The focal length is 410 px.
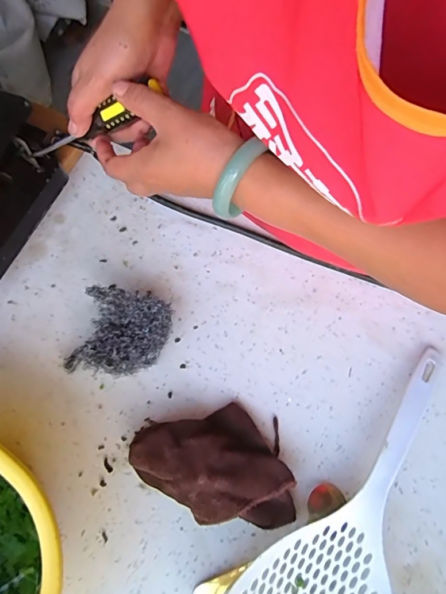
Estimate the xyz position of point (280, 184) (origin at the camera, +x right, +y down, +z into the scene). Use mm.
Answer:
(38, -75, 275)

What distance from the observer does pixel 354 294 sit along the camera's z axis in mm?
445

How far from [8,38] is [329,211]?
5.173 ft

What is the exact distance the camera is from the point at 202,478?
34.6 centimetres

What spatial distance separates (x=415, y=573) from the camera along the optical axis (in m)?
0.368

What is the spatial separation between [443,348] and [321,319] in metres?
0.127

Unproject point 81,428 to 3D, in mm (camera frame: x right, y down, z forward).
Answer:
(-140, 130, 409)

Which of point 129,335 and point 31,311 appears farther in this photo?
point 31,311

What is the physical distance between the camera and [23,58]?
143.4 cm

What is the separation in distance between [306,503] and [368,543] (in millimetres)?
59

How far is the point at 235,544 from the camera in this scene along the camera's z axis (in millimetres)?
374

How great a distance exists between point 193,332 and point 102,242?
15.4cm

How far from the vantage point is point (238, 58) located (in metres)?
0.202

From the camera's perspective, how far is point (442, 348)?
0.426 metres

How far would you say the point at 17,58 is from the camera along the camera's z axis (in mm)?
1417

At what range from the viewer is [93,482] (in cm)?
39.1

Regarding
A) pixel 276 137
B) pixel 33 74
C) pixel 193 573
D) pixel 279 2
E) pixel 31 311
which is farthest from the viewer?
pixel 33 74

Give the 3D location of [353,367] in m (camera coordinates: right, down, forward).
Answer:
(0.134, 0.073, 0.423)

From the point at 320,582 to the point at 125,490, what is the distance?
191mm

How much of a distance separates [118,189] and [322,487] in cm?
39.6

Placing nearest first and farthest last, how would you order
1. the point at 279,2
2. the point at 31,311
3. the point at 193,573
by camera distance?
the point at 279,2
the point at 193,573
the point at 31,311

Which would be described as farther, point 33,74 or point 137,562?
point 33,74

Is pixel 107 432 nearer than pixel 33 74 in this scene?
Yes
